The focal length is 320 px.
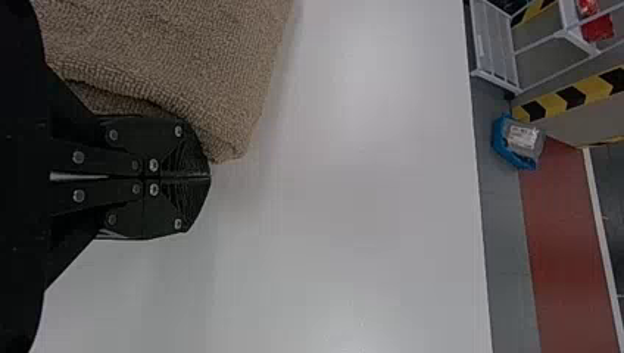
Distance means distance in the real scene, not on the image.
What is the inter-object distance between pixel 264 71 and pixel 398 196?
158 mm

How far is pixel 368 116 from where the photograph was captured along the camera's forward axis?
0.961 ft

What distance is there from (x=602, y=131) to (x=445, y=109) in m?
2.332

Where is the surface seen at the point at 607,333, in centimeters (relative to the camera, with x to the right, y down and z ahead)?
(174.8, 95.3, 191.8)

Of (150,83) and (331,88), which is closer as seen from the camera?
(150,83)

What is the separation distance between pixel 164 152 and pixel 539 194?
7.360 ft

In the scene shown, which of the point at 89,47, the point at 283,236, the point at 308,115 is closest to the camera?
the point at 89,47

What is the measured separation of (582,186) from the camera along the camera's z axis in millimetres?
2184

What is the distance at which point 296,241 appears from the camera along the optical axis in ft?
0.764

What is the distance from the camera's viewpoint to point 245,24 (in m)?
0.211

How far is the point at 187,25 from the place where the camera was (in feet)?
0.638

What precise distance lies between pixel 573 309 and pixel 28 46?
96.23 inches

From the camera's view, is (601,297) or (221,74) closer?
(221,74)

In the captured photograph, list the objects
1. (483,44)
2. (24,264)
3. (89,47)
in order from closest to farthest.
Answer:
(24,264) → (89,47) → (483,44)

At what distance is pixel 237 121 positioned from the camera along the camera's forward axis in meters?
0.198

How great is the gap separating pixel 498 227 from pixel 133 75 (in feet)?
5.994

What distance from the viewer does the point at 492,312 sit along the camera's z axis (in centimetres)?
148.1

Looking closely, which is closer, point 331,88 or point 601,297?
point 331,88

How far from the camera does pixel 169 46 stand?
188 mm

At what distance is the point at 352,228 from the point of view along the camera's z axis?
0.258 meters

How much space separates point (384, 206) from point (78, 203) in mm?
221

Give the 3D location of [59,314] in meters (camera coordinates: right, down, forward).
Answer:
(-0.132, 0.071, 0.162)

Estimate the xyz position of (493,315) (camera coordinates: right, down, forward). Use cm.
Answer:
(83.0, 65.9, 148.6)
